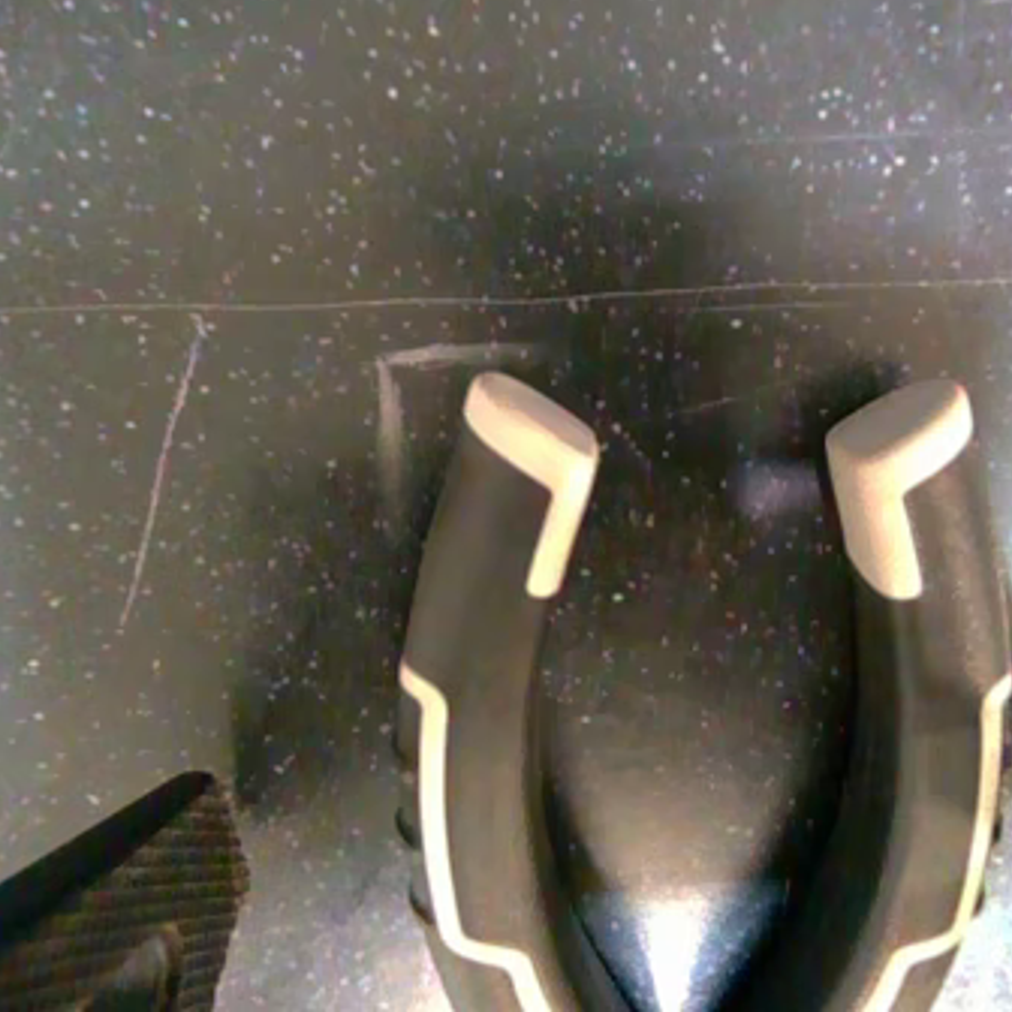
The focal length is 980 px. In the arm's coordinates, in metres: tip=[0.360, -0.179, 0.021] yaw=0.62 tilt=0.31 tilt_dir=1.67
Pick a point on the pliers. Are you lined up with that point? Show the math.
Pliers: pixel (865, 941)
Spot straight below the gripper: (630, 794)
Error right in the picture ≈ 0.021 m
Error up in the picture ≈ -0.008 m
Picture right, in the arm's axes = (cos(yaw), sin(yaw)) = (cos(0.62), sin(0.62)) = (0.814, 0.581)
Picture up, in the arm's axes = (-sin(yaw), cos(yaw)) = (-0.581, 0.814)
Move = error right × picture right + error up × picture up = 0.021 × (0.814, 0.581) + (-0.008) × (-0.581, 0.814) = (0.022, 0.006) m
Target = tip + move = (0.360, -0.179) + (0.022, 0.006) = (0.382, -0.173) m
Distance to move = √(0.022² + 0.006²) = 0.023 m
Lined up (within 0.02 m)? 0.023 ≥ 0.02, so no
